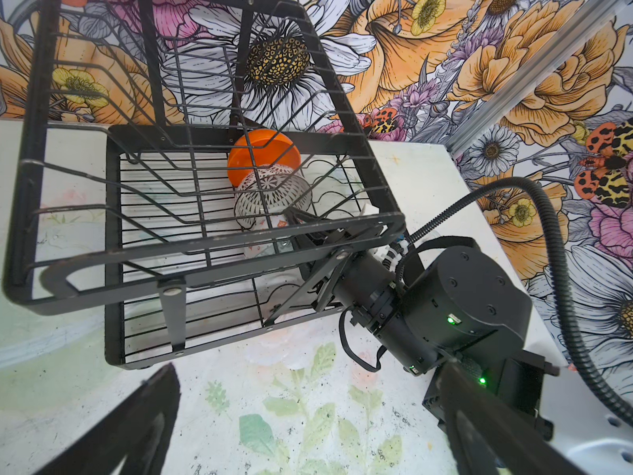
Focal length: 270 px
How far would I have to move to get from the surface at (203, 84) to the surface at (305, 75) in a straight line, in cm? 17.0cm
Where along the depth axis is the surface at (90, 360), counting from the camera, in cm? 28.8cm
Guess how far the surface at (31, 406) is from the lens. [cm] 25.8cm
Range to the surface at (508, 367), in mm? 219mm
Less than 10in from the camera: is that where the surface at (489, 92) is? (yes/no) No
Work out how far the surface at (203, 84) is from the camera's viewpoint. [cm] 42.1cm
